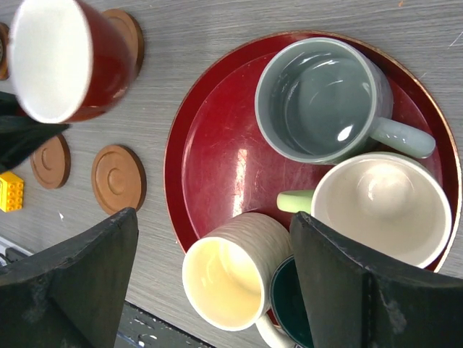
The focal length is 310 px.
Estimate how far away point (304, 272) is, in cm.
12.6
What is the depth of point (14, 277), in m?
0.068
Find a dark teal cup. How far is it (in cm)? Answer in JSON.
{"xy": [289, 304], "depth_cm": 27.0}
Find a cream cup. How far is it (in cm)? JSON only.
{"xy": [239, 272], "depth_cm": 32.9}
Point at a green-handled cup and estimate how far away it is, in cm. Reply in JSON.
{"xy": [380, 206], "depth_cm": 23.9}
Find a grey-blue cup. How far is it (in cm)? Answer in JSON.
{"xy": [322, 98], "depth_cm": 30.6}
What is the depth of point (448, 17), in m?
0.251
